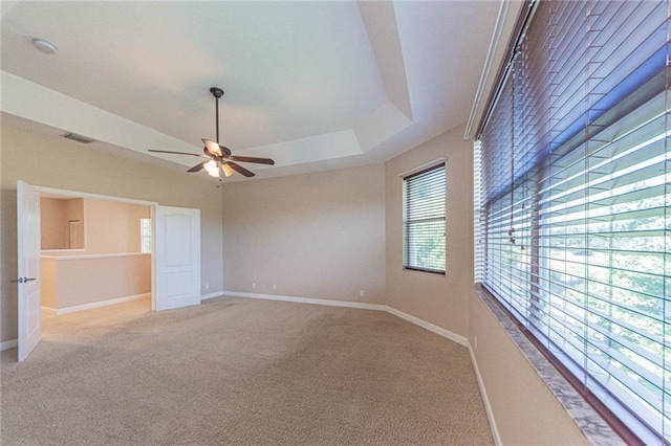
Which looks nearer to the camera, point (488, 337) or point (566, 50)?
point (566, 50)

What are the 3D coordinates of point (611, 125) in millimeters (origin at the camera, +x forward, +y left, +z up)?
(965, -950, 337)

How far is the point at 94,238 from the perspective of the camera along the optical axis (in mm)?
7465

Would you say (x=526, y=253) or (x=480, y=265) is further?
(x=480, y=265)

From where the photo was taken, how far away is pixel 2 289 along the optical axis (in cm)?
354

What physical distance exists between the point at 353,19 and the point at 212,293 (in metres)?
6.15

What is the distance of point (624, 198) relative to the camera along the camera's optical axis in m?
0.84

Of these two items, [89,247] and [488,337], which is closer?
[488,337]

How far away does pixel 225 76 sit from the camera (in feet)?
9.89

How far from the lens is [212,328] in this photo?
4.23 meters

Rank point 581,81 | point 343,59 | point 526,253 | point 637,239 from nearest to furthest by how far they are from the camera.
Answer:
point 637,239 < point 581,81 < point 526,253 < point 343,59

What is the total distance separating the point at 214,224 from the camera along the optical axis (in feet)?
21.8

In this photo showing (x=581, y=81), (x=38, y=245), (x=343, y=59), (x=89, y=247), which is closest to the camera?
(x=581, y=81)

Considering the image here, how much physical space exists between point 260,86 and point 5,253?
3887 mm

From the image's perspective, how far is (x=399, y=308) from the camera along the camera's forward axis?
470 centimetres

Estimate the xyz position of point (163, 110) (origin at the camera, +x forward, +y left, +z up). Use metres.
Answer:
(3.79, 2.33, 1.52)

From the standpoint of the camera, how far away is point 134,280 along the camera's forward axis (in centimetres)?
643

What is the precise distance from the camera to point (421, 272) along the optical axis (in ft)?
13.9

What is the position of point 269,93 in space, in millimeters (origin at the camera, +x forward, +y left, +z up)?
(3389, 791, 1564)

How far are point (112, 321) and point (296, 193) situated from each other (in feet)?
12.7

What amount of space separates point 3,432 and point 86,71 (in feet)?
10.6

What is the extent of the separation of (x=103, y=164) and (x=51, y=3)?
3.05 m

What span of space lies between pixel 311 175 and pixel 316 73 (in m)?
2.93
